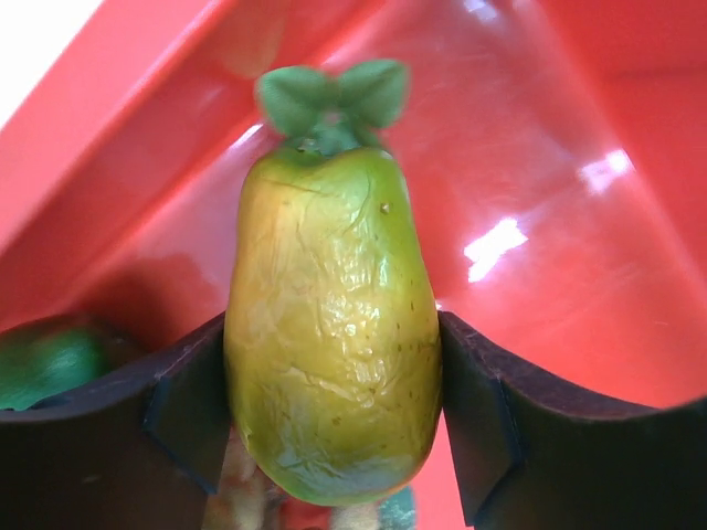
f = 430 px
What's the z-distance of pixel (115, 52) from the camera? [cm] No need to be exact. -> 7 cm
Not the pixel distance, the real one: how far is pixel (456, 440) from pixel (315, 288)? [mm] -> 57 mm
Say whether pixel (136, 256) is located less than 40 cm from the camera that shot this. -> yes
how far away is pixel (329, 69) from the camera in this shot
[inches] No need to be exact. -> 5 in
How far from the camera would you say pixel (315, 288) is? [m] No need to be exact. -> 0.10 m
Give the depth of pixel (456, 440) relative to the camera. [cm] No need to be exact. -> 12 cm
